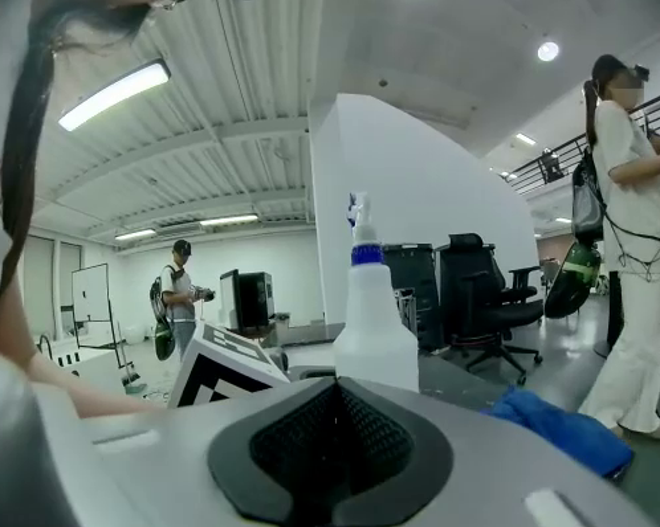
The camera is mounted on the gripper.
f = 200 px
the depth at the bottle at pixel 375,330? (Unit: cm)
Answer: Approximately 15.4 cm
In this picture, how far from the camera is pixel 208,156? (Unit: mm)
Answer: Approximately 2291 mm
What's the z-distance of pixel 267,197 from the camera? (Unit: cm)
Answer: Approximately 341.9 cm
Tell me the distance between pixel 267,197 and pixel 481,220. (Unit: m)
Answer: Approximately 3.396 m
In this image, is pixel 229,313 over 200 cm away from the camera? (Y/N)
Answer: N
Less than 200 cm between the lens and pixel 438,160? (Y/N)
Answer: N
